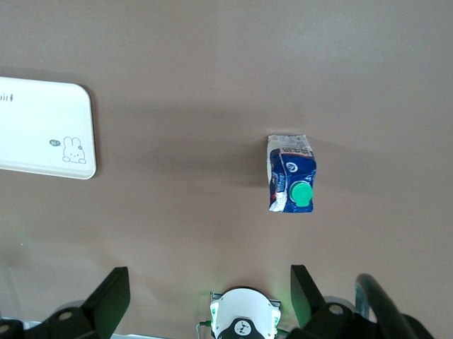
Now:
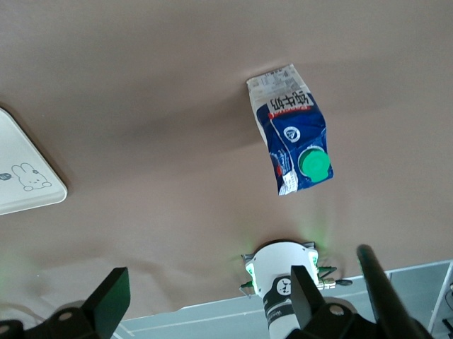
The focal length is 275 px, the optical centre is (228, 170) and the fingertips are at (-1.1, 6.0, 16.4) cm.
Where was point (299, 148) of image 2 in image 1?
[294, 176]
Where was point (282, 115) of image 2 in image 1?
[289, 155]
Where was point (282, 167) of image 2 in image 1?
[278, 186]
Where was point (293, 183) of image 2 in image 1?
[282, 202]
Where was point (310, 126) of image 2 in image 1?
[305, 166]
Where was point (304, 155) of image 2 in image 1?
[295, 184]
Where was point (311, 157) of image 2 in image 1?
[300, 187]
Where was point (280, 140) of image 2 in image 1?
[282, 167]
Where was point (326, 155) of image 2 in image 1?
[311, 189]
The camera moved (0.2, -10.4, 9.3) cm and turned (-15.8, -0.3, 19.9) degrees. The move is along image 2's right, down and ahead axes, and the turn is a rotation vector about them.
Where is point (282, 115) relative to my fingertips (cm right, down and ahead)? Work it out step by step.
Match in image 1: (289, 155)
Lens distortion: small
Without the rotation = (289, 155) rotated by (15.8, 0.3, -19.9) degrees = (272, 55)
Disparity in y = 55 - 115 = -60 px
Pixels from centre = 55 - 170 = -115 px
Depth = (focal length × move down - pixels from centre × move ahead) / disparity = (275 × (-10.4) - (-115) × 9.3) / (-60) = (-2860 - (-1069.5)) / (-60) = -1790.5 / (-60) = 29.8 cm
Right of the camera = (x - centre x) × depth / focal length = (282 - 228) × 29.8 / 275 = 5.9 cm
Down from the camera = (y - centre y) × depth / focal length = (115 - 170) × 29.8 / 275 = -6.0 cm
Offset = (right, down, depth) - fingertips = (5.9, -6.0, 29.8) - (-1.1, 6.0, 16.4) = (7.0, -12.0, 13.4) cm
Between the fingers? no
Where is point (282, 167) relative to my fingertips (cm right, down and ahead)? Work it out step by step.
Match in image 1: (278, 186)
Lens distortion: small
Without the rotation = (278, 186) rotated by (15.8, 0.3, -19.9) degrees = (270, 92)
Disparity in y = 92 - 167 = -75 px
Pixels from centre = 92 - 170 = -78 px
Depth = (focal length × move down - pixels from centre × move ahead) / disparity = (275 × (-10.4) - (-78) × 9.3) / (-75) = (-2860 - (-725.4)) / (-75) = -2134.6 / (-75) = 28.5 cm
Right of the camera = (x - centre x) × depth / focal length = (282 - 228) × 28.5 / 275 = 5.6 cm
Down from the camera = (y - centre y) × depth / focal length = (167 - 170) × 28.5 / 275 = -0.3 cm
Offset = (right, down, depth) - fingertips = (5.6, -0.3, 28.5) - (-1.1, 6.0, 16.4) = (6.7, -6.3, 12.1) cm
Between the fingers? no
